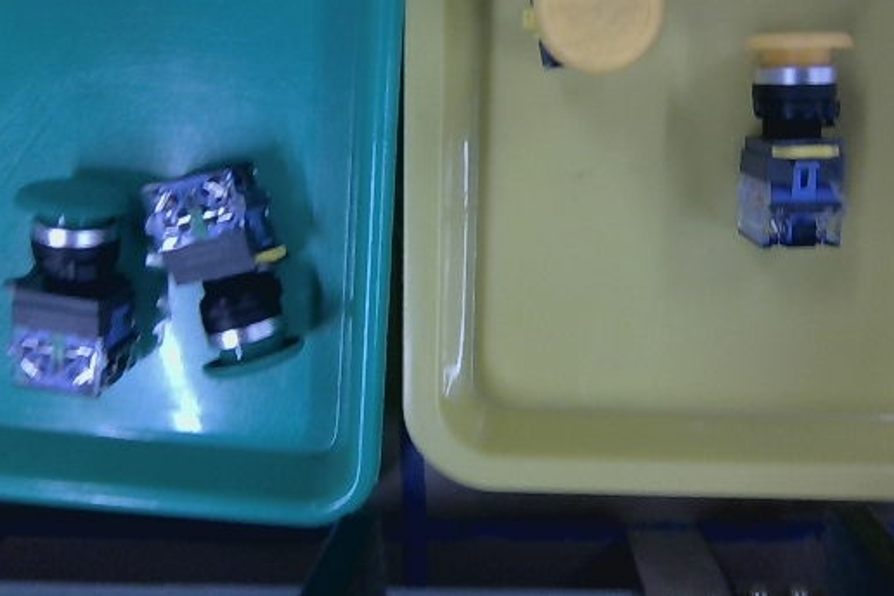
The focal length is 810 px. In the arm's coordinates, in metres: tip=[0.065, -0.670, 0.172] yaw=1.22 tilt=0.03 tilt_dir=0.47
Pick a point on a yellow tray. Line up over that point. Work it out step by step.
Yellow tray: at (603, 343)
Going straight down, the gripper lands at: (560, 330)
Gap right in the picture ≈ 0.017 m
Gap up in the picture ≈ -0.006 m
Picture right, in the arm's axes = (cos(yaw), sin(yaw)) = (cos(1.22), sin(1.22)) = (0.344, 0.939)
Picture up, in the arm's axes = (-sin(yaw), cos(yaw)) = (-0.939, 0.344)
Move = gap right × picture right + gap up × picture up = 0.017 × (0.344, 0.939) + (-0.006) × (-0.939, 0.344) = (0.011, 0.014) m
Target = tip + move = (0.065, -0.670) + (0.011, 0.014) = (0.076, -0.656) m
Distance to move = √(0.011² + 0.014²) = 0.018 m
Lined up before moving (within 0.02 m)? 0.018 < 0.02, so yes
